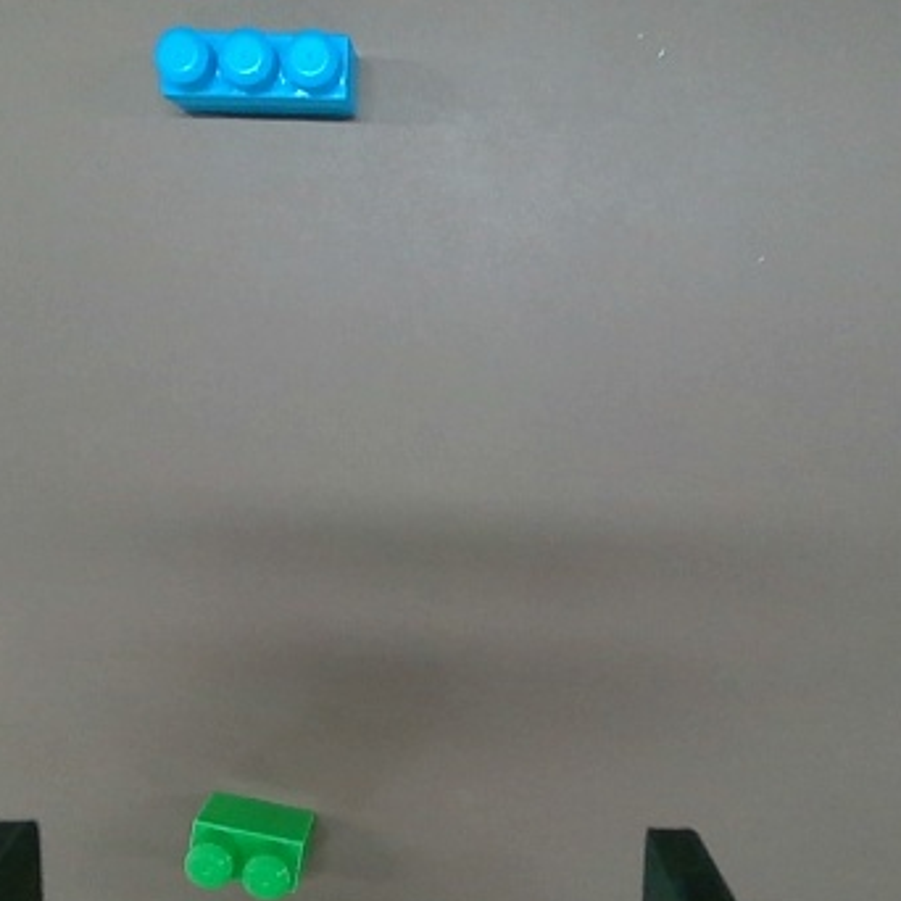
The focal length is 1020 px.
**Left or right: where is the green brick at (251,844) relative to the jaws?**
left

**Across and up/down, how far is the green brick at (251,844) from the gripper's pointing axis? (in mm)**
77 left, 179 down

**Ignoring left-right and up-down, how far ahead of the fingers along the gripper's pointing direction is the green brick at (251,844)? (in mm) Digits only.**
374

